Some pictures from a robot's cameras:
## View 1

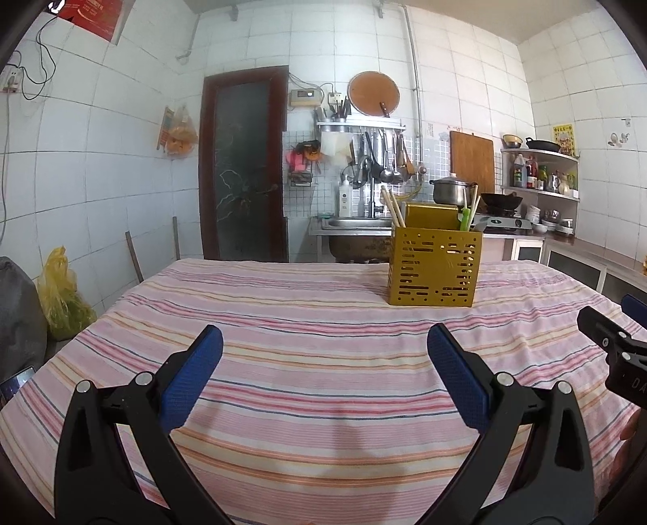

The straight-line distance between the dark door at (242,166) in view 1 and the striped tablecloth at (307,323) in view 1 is 5 ft.
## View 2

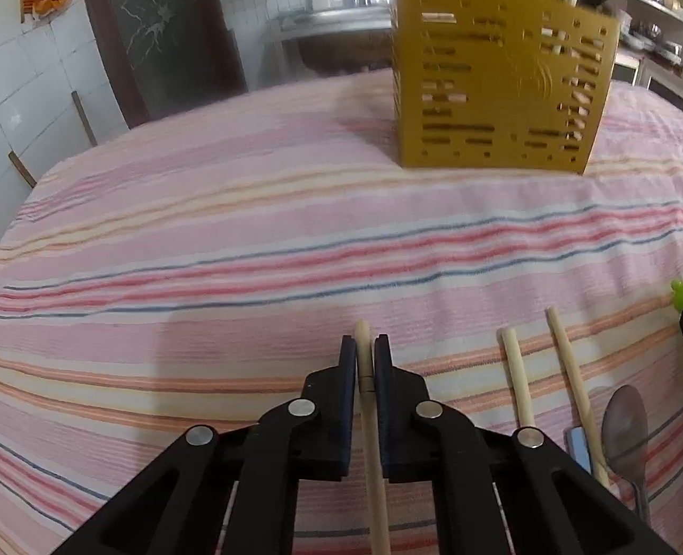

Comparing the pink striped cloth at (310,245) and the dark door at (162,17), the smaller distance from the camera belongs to the pink striped cloth.
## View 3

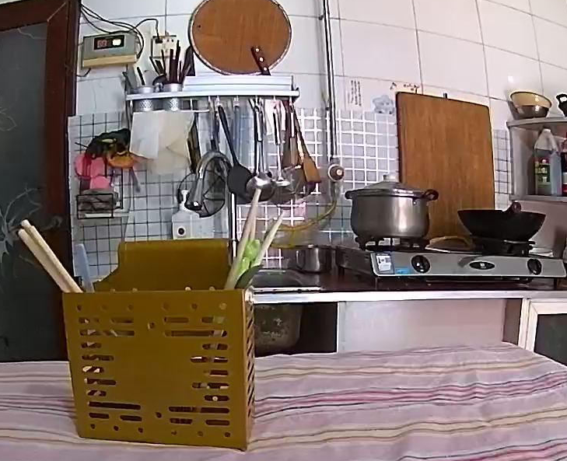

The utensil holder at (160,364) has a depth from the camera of 1 ft.
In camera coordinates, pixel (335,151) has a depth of 6 ft.
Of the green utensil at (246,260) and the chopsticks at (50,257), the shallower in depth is the chopsticks.
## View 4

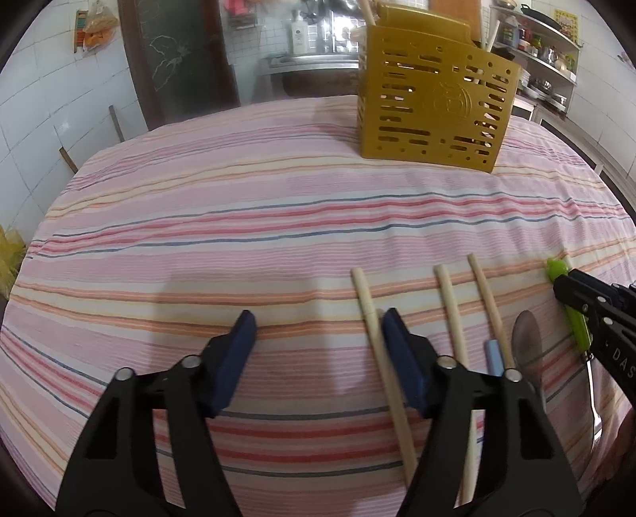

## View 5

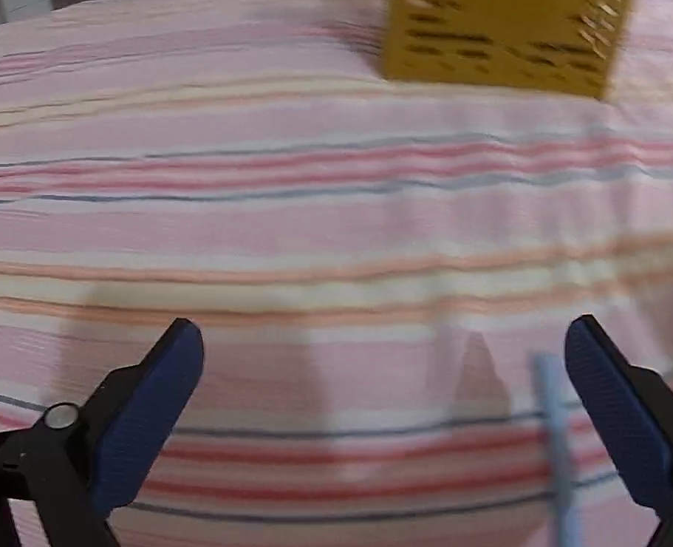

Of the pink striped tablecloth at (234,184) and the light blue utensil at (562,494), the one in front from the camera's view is the light blue utensil.
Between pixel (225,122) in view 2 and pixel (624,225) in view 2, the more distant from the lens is pixel (225,122) in view 2.
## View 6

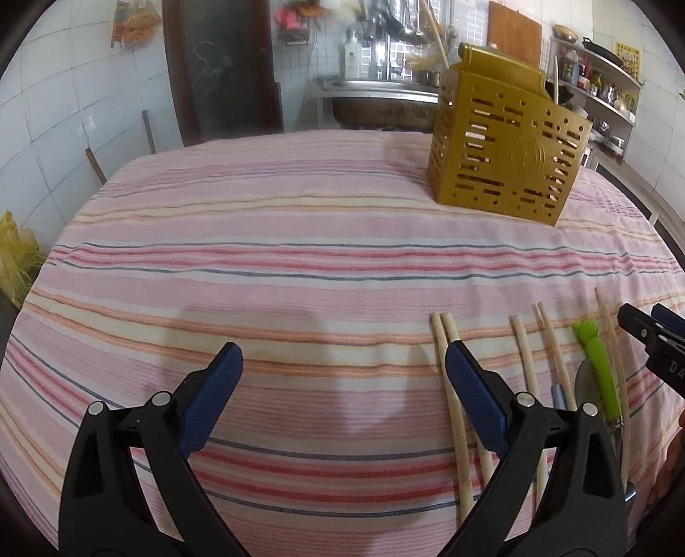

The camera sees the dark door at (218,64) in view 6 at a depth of 3 ft.
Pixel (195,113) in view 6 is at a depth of 4 ft.
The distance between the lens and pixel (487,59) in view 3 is 6 ft.
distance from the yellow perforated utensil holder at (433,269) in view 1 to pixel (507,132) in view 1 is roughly 7 ft
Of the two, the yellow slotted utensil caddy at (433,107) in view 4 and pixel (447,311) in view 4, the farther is the yellow slotted utensil caddy at (433,107) in view 4.
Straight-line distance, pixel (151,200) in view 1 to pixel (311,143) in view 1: 4 ft.
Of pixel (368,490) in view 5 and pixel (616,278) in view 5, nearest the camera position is pixel (368,490) in view 5.
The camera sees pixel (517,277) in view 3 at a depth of 4 ft.
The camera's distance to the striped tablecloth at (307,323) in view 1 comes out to 1 ft.
